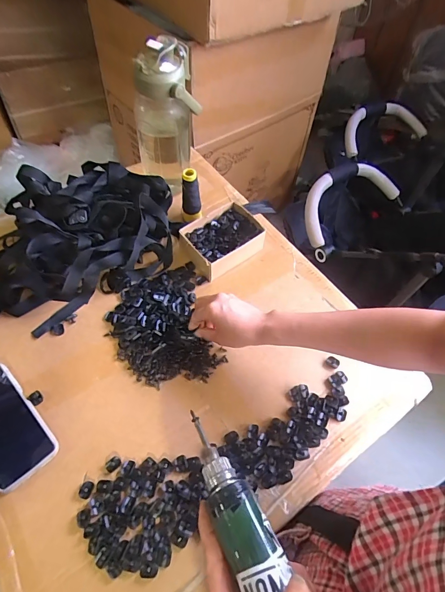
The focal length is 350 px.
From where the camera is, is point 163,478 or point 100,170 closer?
point 163,478

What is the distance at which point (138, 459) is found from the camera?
0.454 meters

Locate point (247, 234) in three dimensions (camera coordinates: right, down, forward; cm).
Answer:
(4.5, -11.2, 63.7)

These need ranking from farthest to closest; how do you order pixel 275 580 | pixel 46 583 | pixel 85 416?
pixel 85 416
pixel 46 583
pixel 275 580

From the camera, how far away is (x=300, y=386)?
1.684ft

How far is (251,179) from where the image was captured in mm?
1523

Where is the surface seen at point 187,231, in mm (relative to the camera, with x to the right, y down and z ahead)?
(-62, -116, 627)

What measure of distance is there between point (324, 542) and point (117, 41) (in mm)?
1357

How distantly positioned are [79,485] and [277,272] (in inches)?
17.61

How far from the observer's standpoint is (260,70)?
108.5cm

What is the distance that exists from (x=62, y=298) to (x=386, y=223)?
118.8cm

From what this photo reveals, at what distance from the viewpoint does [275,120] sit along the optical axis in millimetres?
1353

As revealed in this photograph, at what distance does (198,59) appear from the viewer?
0.904 meters

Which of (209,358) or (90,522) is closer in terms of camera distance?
(90,522)

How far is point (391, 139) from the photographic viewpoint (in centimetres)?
188.9

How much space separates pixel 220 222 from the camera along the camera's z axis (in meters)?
0.650

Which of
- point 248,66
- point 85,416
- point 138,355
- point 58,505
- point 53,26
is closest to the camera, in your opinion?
point 58,505

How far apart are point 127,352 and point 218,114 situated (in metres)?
0.894

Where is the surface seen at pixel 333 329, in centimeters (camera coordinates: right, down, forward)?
(13.9, 4.2, 43.4)

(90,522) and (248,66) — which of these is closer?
(90,522)

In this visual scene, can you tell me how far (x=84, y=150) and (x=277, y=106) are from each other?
87.8 cm

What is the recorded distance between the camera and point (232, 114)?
115.6 cm

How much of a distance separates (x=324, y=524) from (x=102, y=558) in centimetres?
24.8
